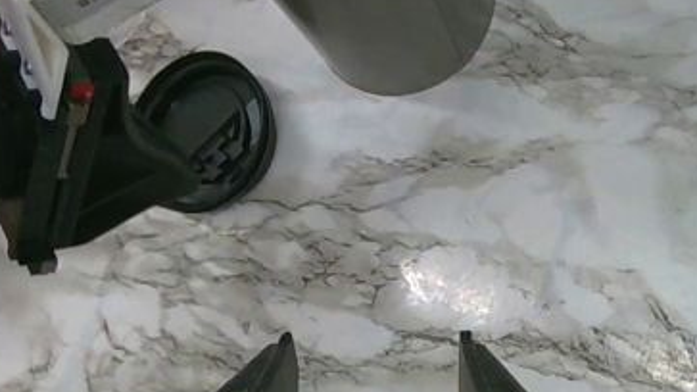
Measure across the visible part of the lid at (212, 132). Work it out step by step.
True size ~ 9.0 cm
Opposite edges: (191, 54), (231, 200)
Size in pixels = sqrt((231 - 191)**2 + (200 - 54)**2) = 151 px
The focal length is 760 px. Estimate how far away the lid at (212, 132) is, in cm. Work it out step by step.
Distance from the camera = focal length * true size / size in pixels = 760 * 9.0 / 151 = 45.3 cm
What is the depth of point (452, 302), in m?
0.394
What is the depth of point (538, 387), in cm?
37.6
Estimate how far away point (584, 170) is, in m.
0.387
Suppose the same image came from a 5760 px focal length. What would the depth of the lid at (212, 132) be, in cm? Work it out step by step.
Distance from the camera = focal length * true size / size in pixels = 5760 * 9.0 / 151 = 343.3 cm
